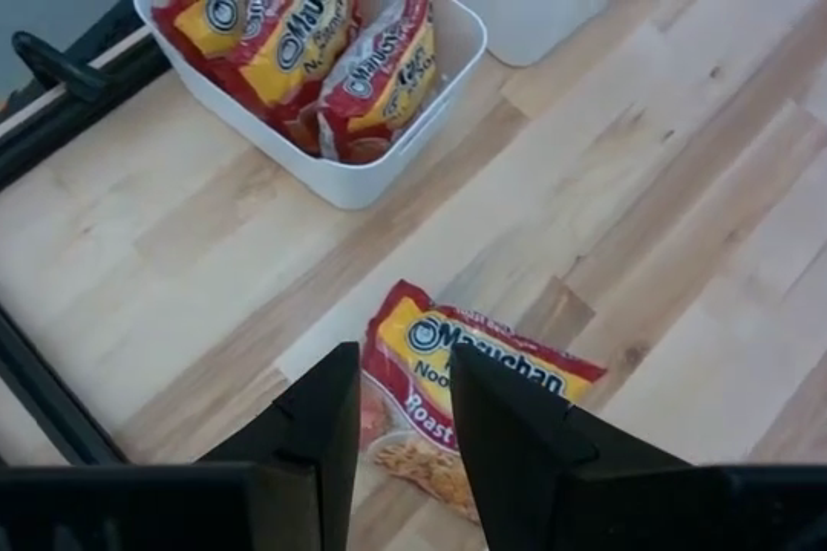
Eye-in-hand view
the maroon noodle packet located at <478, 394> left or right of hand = right
